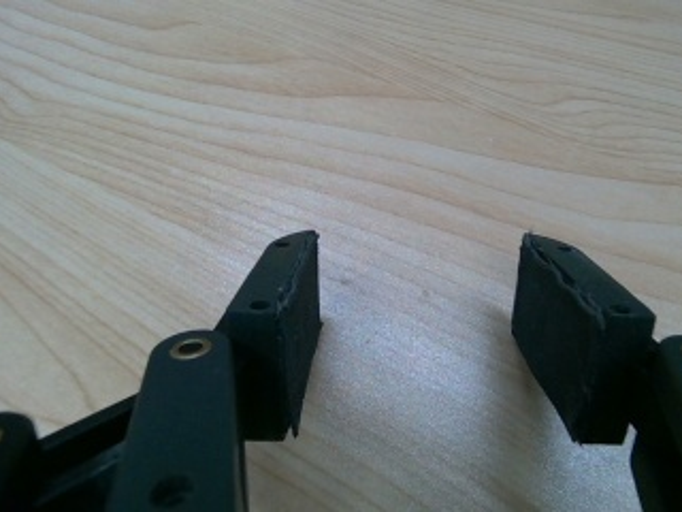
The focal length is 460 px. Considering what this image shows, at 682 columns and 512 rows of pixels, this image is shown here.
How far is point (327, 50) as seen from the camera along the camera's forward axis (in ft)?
0.581

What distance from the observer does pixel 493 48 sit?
17.4 centimetres

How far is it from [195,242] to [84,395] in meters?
0.044

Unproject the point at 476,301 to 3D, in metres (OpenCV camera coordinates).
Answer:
(0.033, 0.011, 0.111)

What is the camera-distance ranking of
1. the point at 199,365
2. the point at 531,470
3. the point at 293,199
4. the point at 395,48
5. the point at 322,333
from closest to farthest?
the point at 199,365 < the point at 531,470 < the point at 322,333 < the point at 293,199 < the point at 395,48

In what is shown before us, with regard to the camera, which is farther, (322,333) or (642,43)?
(642,43)

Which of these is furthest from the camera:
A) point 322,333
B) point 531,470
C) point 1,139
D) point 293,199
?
point 1,139

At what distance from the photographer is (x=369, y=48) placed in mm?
177

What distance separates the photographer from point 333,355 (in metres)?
0.105

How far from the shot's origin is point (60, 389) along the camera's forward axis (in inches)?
4.13

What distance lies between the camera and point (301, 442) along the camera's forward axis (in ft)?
0.311

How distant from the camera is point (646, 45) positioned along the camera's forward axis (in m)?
0.171

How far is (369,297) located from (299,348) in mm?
37

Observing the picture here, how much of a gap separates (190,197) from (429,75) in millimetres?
94

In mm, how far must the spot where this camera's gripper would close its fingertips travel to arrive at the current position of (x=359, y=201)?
33

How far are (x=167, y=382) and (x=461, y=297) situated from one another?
2.85 inches

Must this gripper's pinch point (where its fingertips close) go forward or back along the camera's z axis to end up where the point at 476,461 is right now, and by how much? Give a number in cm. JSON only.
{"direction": "back", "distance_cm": 2.1}

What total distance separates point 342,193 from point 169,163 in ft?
0.178

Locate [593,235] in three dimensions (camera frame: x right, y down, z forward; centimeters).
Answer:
(6.8, -0.5, 12.0)

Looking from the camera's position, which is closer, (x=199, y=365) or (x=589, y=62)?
(x=199, y=365)

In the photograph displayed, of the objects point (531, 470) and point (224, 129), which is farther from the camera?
point (224, 129)

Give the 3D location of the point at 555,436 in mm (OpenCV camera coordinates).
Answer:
(44, 37, 91)

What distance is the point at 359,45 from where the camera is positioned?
0.178 metres

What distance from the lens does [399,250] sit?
0.121m

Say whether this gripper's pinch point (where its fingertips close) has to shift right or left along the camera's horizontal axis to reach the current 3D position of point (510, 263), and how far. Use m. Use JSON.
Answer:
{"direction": "right", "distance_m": 0.025}

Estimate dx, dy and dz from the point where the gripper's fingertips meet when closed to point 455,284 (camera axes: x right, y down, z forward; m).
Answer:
(0.010, 0.001, 0.003)
